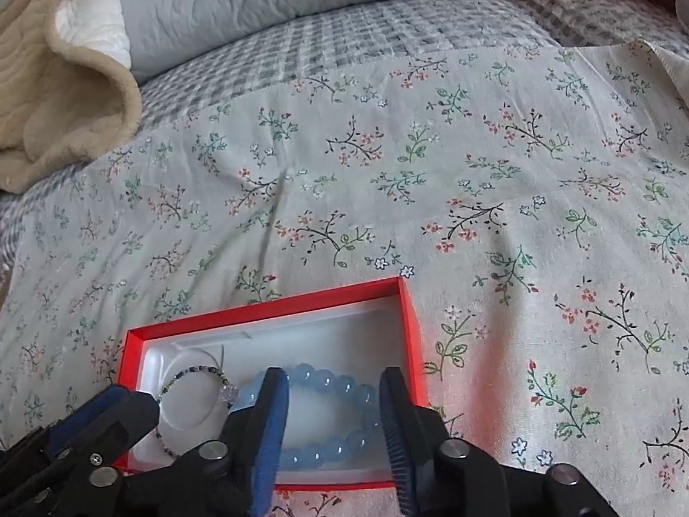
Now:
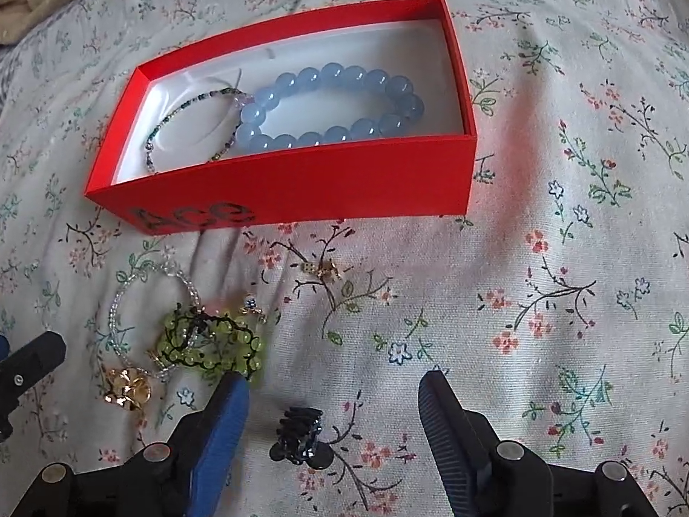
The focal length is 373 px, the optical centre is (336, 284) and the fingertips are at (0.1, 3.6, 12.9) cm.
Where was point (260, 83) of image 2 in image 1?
[242, 371]
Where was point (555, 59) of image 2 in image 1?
[529, 272]
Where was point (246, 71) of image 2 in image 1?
[228, 349]
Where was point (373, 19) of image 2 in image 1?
[337, 302]
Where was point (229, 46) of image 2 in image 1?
[208, 325]
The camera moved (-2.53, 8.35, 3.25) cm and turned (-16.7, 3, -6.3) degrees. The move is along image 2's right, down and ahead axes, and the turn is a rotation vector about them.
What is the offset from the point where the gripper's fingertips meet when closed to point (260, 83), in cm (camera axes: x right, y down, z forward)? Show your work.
Match in image 1: (242, 371)
Lens distortion: too large to triangulate
Depth ≈ 16.7 cm
Right of the camera ≈ -3.8 cm
Down from the camera ≈ -10.2 cm
Offset = (right, down, depth) − fingertips = (-3.8, -10.2, 16.7) − (0.1, 3.6, 12.9) = (-3.9, -13.8, 3.8) cm
Between the fingers? no
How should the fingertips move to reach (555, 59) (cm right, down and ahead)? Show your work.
Match in image 1: (529, 272)
Lens distortion: too large to triangulate
Depth ≈ 16.7 cm
Right of the camera ≈ 13.4 cm
Down from the camera ≈ -13.7 cm
Offset = (right, down, depth) − fingertips = (13.4, -13.7, 16.7) − (0.1, 3.6, 12.9) = (13.3, -17.3, 3.8) cm
Between the fingers? no
